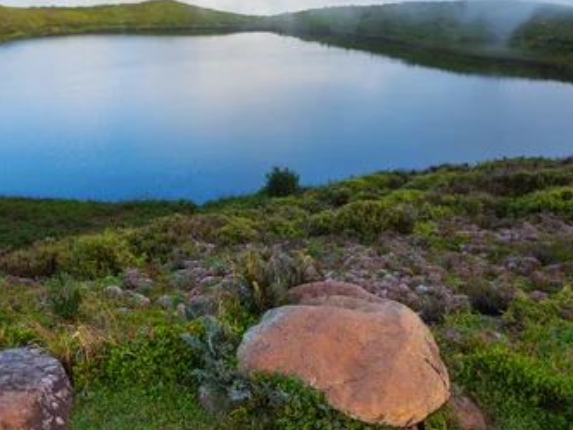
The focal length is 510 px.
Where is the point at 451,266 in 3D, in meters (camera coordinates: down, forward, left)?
(1.27, 13.23, -3.89)

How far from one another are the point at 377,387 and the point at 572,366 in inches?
129

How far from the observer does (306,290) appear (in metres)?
7.73

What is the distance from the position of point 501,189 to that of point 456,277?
13.7 m

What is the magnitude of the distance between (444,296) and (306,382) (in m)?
5.96

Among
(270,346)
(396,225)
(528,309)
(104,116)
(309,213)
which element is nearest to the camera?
(270,346)

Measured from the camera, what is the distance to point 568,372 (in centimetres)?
719

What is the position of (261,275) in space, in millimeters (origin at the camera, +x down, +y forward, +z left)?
(938, 7871, 423)

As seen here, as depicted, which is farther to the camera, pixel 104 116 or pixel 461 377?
pixel 104 116

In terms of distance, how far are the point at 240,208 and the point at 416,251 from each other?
40.8 feet

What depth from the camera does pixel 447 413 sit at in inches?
235

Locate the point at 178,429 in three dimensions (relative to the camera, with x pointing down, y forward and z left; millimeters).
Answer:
(2341, 5397, 1190)

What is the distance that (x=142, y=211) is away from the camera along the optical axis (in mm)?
29860

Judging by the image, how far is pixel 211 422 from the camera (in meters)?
5.52

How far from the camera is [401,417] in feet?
17.8

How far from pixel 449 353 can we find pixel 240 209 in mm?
17045

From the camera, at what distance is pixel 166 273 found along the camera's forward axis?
1234 cm

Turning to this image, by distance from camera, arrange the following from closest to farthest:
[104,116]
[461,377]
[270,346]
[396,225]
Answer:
[270,346]
[461,377]
[396,225]
[104,116]

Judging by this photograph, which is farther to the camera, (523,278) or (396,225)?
(396,225)

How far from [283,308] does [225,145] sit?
3983 centimetres

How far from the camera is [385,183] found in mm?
29985

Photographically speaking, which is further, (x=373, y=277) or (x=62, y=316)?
(x=373, y=277)

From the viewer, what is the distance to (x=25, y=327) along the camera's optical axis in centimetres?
673
